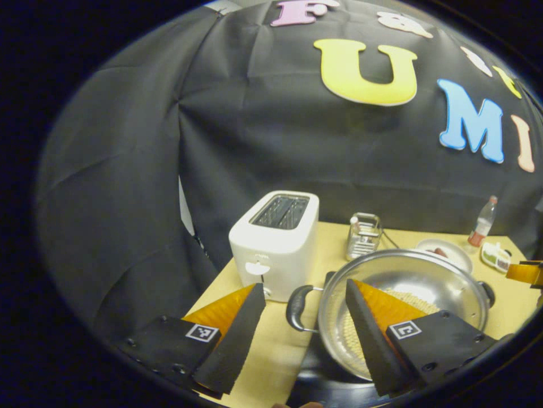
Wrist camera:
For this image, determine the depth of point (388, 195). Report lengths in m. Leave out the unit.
0.495
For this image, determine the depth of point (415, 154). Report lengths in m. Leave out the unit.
0.405
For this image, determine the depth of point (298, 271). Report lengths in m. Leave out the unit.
0.280
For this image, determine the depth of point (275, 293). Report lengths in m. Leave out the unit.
0.298
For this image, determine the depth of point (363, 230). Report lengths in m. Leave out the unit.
0.452
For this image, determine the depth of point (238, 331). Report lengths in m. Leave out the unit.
0.083
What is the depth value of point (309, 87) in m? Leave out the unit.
0.427
